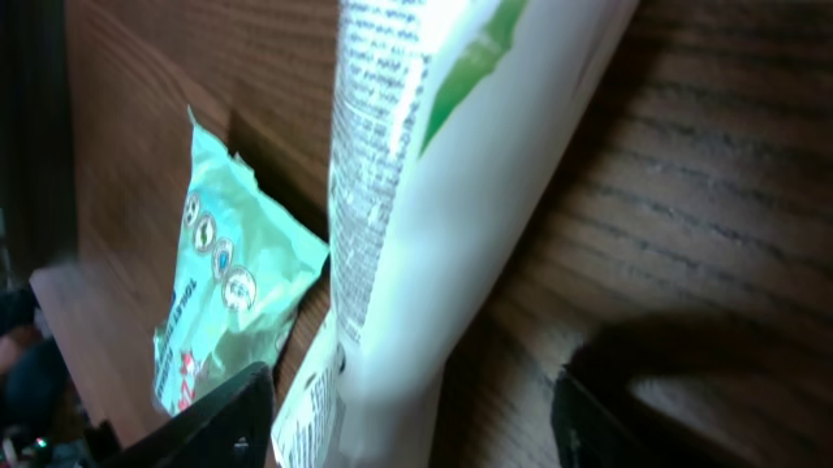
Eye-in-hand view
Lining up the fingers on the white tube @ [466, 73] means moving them 0.7cm to the right and 6.7cm up.
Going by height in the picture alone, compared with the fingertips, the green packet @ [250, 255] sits higher.
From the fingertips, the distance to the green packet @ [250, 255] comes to 6.9cm.
